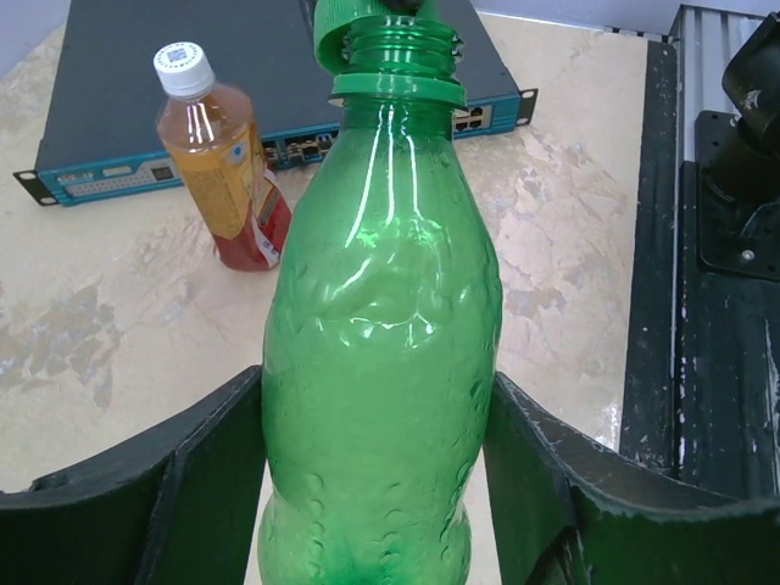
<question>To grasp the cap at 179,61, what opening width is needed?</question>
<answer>3.0 centimetres.</answer>
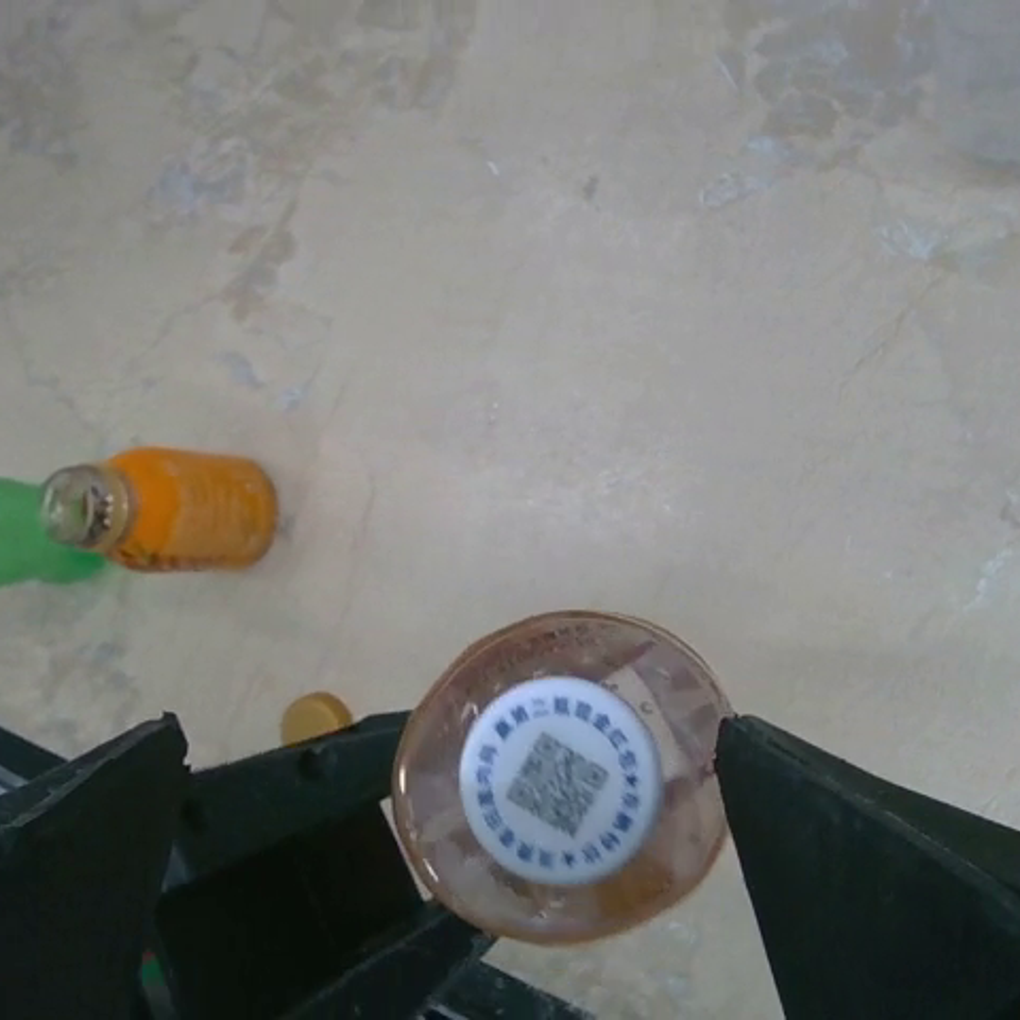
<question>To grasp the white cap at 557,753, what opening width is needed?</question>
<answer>3.6 centimetres.</answer>
